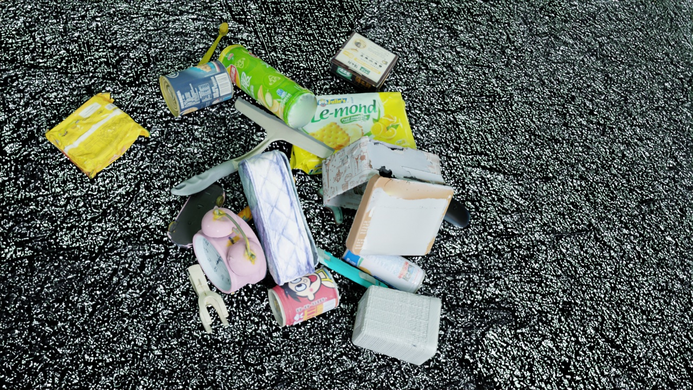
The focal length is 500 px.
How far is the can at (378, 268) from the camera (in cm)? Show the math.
Edge pixels: (347, 249), (419, 288)
Physical size across the view ≈ 13.7 cm
Size in the image = √((419 − 347)² + (288 − 249)²) = 82 px
Distance = focal length × physical size ÷ size in the image = 500 × 13.7 ÷ 82 = 83.5 cm
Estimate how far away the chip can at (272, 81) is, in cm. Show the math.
Edge pixels: (220, 54), (313, 117)
Physical size across the view ≈ 20.6 cm
Size in the image = √((313 − 220)² + (117 − 54)²) = 112 px
Distance = focal length × physical size ÷ size in the image = 500 × 20.6 ÷ 112 = 92.0 cm
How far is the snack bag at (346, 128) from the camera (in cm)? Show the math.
Edge pixels: (290, 160), (410, 127)
Physical size across the view ≈ 23.5 cm
Size in the image = √((410 − 290)² + (160 − 127)²) = 124 px
Distance = focal length × physical size ÷ size in the image = 500 × 23.5 ÷ 124 = 94.8 cm
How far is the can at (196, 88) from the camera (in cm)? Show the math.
Edge pixels: (163, 98), (229, 76)
Physical size across the view ≈ 12.7 cm
Size in the image = √((229 − 163)² + (98 − 76)²) = 70 px
Distance = focal length × physical size ÷ size in the image = 500 × 12.7 ÷ 70 = 90.7 cm
